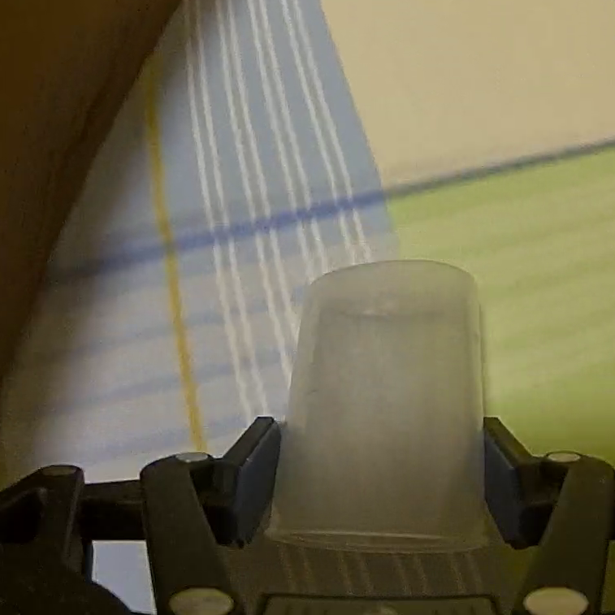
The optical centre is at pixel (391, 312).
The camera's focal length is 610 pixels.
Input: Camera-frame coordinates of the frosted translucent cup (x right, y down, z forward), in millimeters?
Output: [0, 35, 135]
